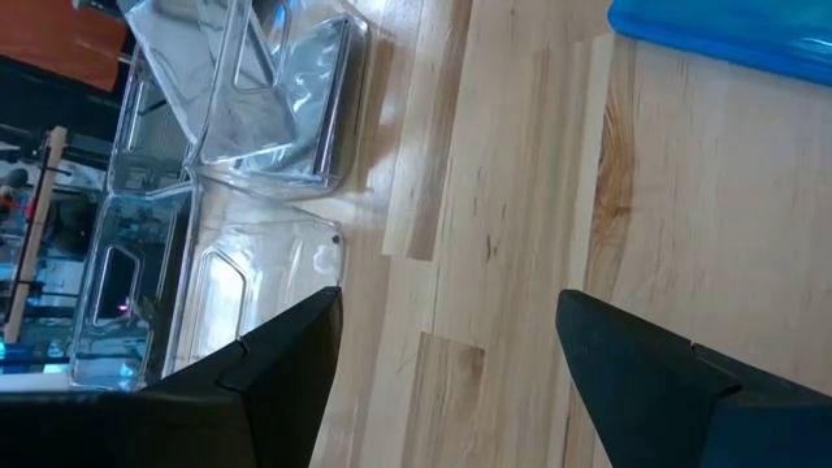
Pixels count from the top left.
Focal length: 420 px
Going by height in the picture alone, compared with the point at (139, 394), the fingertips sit higher.
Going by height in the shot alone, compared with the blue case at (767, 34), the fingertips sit lower.
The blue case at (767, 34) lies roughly 15.2 centimeters from the fingertips.
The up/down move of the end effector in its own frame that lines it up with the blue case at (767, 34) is 7.3 centimeters up.
